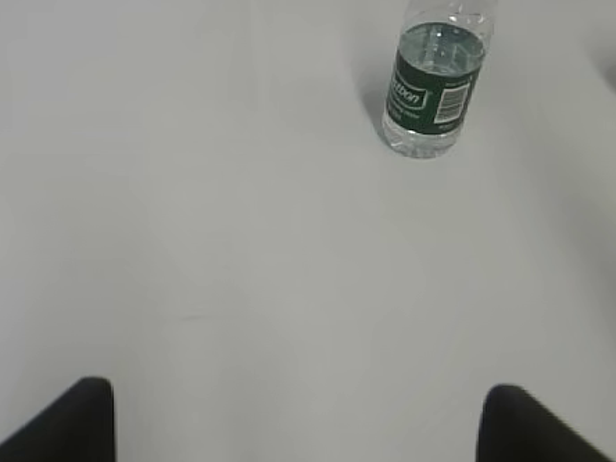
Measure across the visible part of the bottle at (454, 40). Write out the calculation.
Actual size: about 5.4 cm
Opposite edges: (403, 27), (486, 48)
Size in the image = sqrt((486 - 403)^2 + (48 - 27)^2) = 86 px
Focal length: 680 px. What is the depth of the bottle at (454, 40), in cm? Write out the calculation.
Distance from the camera = focal length * actual size / size in the image = 680 * 5.4 / 86 = 42.7 cm
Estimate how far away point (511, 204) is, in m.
0.480
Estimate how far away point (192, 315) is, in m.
0.410
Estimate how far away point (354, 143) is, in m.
0.513
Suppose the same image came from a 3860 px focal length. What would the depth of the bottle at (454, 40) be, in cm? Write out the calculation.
Distance from the camera = focal length * actual size / size in the image = 3860 * 5.4 / 86 = 242.4 cm
